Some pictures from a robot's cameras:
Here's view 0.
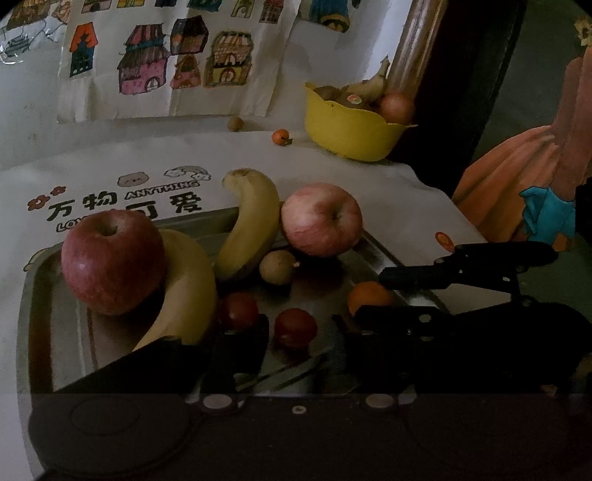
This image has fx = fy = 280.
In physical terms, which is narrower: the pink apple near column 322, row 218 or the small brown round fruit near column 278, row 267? small brown round fruit
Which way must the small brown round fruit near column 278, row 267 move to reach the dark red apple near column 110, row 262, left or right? left
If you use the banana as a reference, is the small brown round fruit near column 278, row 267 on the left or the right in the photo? right
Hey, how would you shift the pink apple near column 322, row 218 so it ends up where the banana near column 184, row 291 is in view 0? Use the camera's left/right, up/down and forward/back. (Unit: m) 0.09 left, 0.05 down, 0.06 back
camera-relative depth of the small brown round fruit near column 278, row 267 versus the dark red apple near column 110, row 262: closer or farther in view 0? farther
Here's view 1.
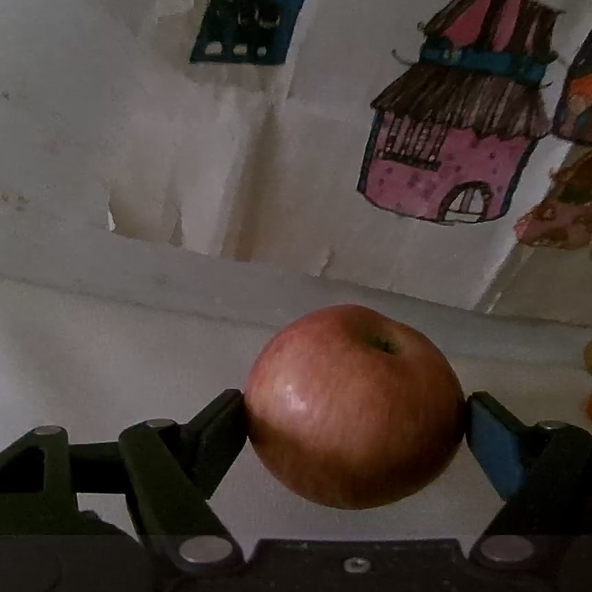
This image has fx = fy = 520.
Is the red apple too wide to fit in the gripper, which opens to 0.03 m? Yes.
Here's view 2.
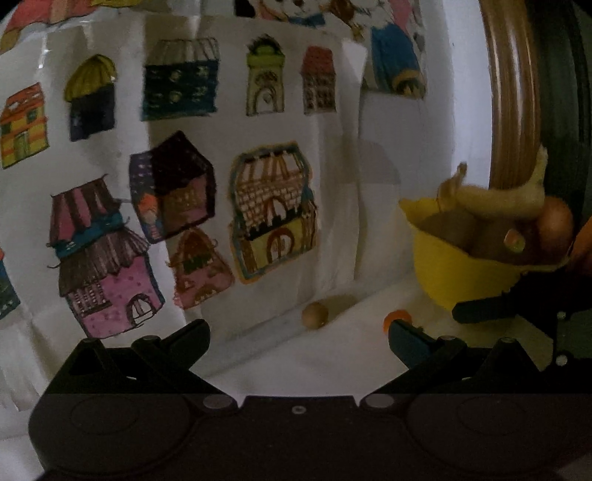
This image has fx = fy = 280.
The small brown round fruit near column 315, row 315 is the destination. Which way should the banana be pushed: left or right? left
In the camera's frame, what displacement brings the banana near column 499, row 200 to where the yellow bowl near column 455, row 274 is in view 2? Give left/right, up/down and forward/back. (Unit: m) 0.06 left, 0.07 down, 0.00 forward
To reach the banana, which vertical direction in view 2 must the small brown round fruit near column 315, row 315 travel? up
